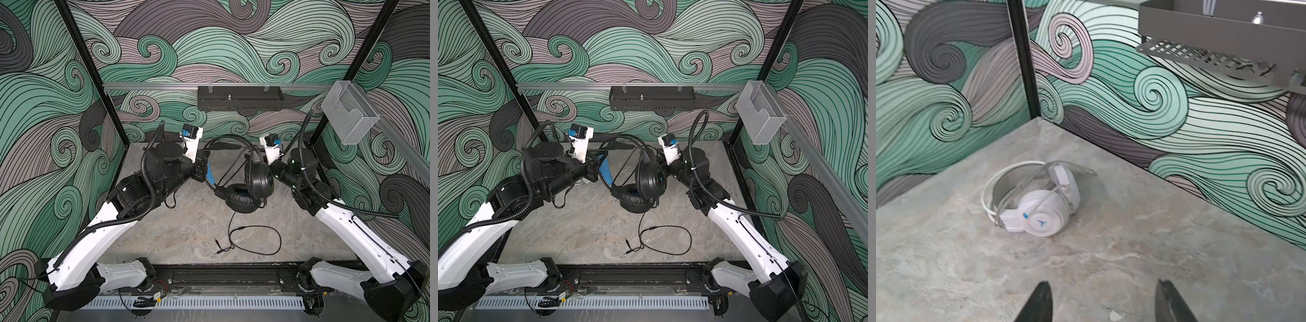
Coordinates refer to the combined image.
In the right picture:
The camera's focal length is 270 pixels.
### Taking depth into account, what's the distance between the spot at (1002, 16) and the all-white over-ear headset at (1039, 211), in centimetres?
roughly 54.5 centimetres

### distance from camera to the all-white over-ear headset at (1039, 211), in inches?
roughly 20.4 inches

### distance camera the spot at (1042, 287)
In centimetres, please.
roughly 9.5 centimetres

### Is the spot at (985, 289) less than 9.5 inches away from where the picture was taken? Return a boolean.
false

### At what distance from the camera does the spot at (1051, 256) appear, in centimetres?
roughly 53.8 centimetres

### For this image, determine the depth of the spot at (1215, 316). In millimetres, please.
roughly 442 millimetres

